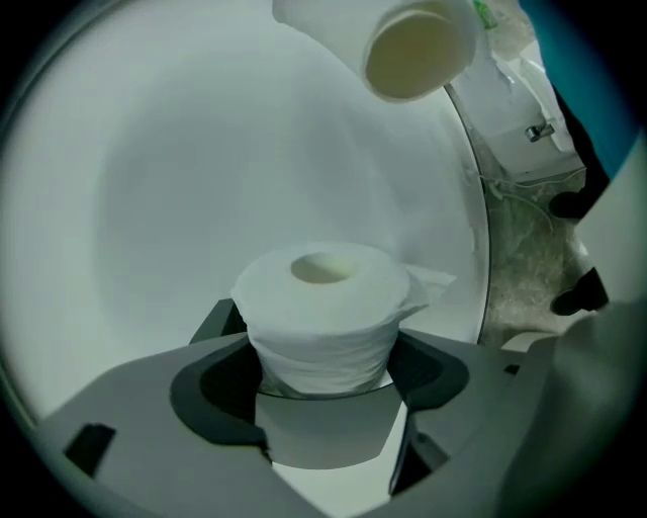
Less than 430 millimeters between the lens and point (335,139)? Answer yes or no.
yes

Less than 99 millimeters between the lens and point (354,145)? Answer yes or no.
no

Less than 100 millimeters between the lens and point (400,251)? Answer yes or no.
no

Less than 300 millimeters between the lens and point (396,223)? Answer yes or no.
yes

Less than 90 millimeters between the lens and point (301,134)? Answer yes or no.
no

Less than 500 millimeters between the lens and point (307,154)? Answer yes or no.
yes

